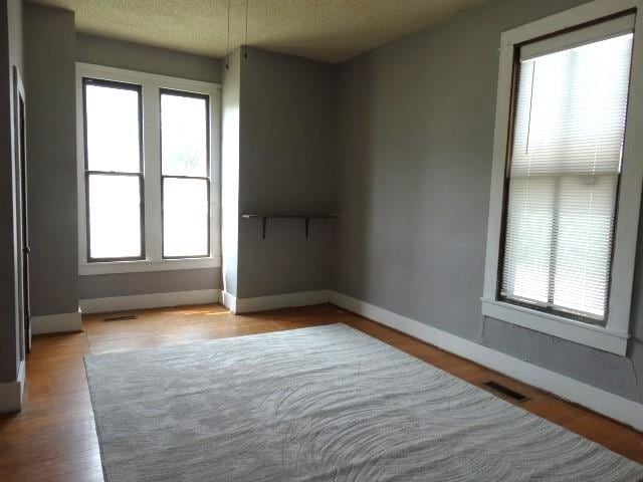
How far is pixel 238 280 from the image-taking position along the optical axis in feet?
16.2

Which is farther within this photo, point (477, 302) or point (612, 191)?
point (477, 302)

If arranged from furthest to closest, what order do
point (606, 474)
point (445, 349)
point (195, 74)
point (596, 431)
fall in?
point (195, 74), point (445, 349), point (596, 431), point (606, 474)

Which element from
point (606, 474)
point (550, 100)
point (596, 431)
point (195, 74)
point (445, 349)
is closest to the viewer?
point (606, 474)

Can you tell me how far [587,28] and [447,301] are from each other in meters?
2.17

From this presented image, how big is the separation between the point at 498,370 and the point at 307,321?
1916mm

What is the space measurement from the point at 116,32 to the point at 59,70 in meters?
0.75

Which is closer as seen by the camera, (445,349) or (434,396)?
(434,396)

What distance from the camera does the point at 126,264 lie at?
484 cm

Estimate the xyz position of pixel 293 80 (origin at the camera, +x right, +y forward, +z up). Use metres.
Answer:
(-0.30, 5.02, 1.74)

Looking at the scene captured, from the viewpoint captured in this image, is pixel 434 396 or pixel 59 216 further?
pixel 59 216

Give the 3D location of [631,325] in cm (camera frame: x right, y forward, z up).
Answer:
(177, 265, -49)

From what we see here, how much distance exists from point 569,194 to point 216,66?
12.8ft

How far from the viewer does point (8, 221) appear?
256 centimetres

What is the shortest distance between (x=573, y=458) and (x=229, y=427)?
1740mm

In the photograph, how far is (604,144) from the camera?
2793mm

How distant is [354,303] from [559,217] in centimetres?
251

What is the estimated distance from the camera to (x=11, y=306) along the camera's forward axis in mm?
2588

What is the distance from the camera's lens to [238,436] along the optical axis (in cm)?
238

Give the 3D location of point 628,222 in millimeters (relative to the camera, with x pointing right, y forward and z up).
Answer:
(1747, 2639, 106)

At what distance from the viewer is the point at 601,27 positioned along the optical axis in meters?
2.77

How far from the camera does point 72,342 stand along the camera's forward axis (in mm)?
3816

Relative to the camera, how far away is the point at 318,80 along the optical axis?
5176 millimetres
